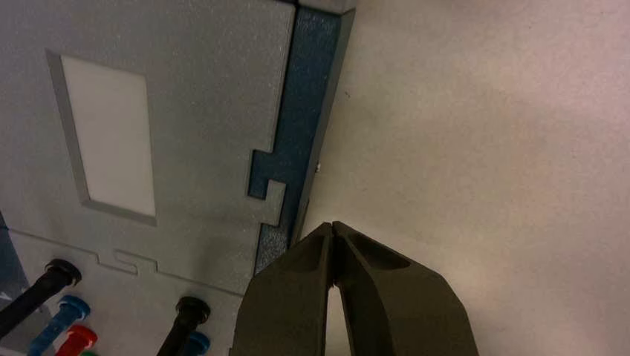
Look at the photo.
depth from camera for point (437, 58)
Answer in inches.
Estimated at 4.5 in.
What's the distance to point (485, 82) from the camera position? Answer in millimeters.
About 116 mm.
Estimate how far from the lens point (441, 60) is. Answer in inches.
Close to 4.5 in.
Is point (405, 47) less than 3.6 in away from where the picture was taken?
nope
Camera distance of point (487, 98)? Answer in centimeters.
I'd estimate 11.8 cm.
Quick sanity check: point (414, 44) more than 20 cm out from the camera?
nope
